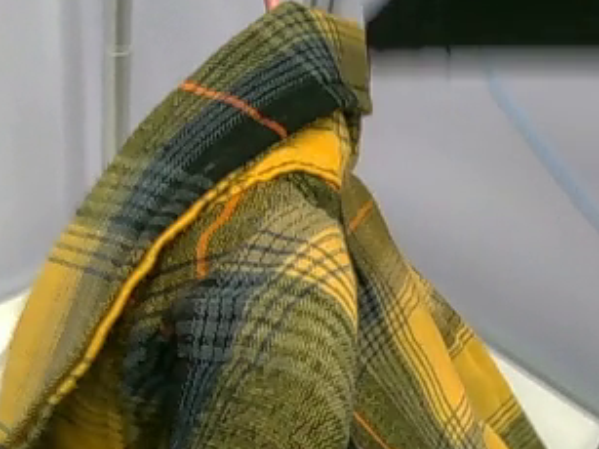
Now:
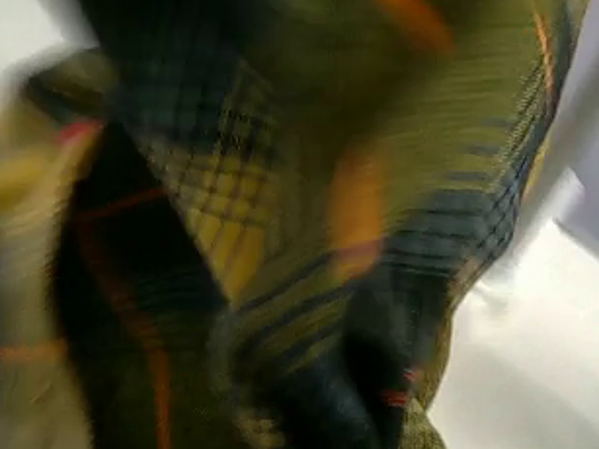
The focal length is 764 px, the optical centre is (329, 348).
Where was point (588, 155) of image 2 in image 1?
out of view
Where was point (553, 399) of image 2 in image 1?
out of view
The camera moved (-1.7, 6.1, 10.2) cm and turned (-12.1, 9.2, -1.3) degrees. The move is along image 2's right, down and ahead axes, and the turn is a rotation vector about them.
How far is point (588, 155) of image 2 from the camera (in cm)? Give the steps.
Same point in image 1: out of view, so can't triangulate
Estimated depth ≈ 73.7 cm
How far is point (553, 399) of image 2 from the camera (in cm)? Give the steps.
Same point in image 1: out of view, so can't triangulate
Estimated depth ≈ 57.2 cm
